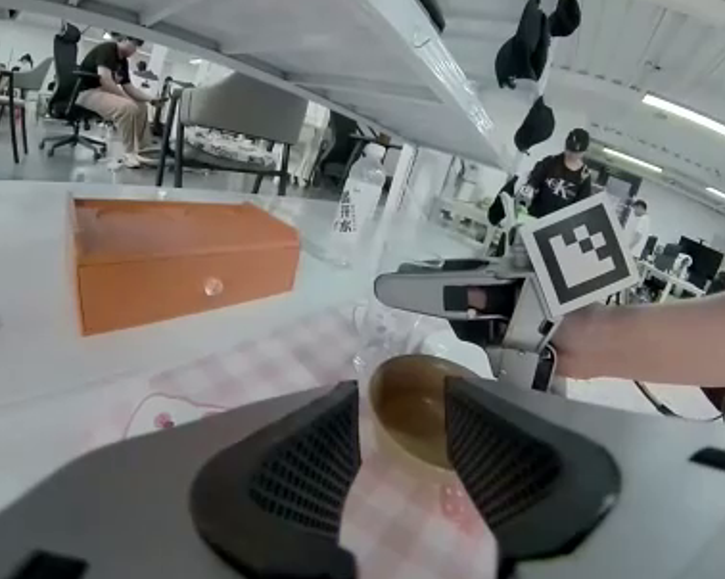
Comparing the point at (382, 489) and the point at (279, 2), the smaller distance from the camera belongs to the point at (382, 489).
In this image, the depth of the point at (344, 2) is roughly 18.0 cm.
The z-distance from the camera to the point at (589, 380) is 36.1 cm.
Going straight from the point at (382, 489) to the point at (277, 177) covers 123.7 cm.
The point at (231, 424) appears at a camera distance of 8.0 cm.
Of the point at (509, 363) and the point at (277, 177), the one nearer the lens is the point at (509, 363).
